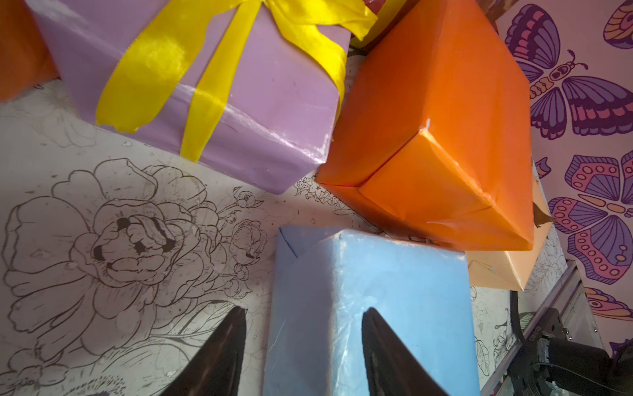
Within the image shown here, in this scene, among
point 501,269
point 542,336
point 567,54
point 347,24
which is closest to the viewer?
point 347,24

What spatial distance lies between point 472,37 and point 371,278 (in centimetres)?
19.8

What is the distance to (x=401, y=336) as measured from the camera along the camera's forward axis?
0.117m

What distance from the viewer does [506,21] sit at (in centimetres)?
55.0

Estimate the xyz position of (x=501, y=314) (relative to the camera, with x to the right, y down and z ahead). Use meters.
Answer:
(0.291, 0.166, 0.327)

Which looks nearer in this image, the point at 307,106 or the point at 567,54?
the point at 307,106

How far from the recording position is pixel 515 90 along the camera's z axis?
20.4 cm

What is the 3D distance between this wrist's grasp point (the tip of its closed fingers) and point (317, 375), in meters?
0.029

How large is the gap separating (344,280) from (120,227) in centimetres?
13.8

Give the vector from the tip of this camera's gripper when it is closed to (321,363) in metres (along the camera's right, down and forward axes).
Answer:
(0.007, 0.023, 0.007)

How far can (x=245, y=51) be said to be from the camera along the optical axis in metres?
0.112

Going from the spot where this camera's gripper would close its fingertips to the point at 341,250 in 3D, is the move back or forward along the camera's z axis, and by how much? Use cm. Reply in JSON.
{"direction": "forward", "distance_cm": 2.1}

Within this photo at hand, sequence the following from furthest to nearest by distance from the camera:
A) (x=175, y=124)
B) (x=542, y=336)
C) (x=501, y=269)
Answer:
1. (x=542, y=336)
2. (x=501, y=269)
3. (x=175, y=124)

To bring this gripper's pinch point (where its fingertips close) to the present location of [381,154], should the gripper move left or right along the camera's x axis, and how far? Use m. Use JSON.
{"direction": "right", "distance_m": 0.049}

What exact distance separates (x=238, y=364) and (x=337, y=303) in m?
0.047

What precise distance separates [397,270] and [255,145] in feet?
0.341

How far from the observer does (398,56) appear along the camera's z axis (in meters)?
0.189

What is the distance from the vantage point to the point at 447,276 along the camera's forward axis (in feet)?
0.486

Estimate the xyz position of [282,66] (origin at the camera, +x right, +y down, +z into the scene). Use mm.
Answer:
(-13, -66, 122)

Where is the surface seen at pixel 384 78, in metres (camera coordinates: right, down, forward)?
(0.069, -0.095, 0.193)

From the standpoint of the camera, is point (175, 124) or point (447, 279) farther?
point (447, 279)

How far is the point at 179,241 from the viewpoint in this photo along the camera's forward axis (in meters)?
0.150

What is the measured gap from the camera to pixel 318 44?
0.129 m

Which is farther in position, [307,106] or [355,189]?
[355,189]

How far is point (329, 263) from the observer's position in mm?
115

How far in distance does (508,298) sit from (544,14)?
59.4 cm

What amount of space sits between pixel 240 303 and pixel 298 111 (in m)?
0.131
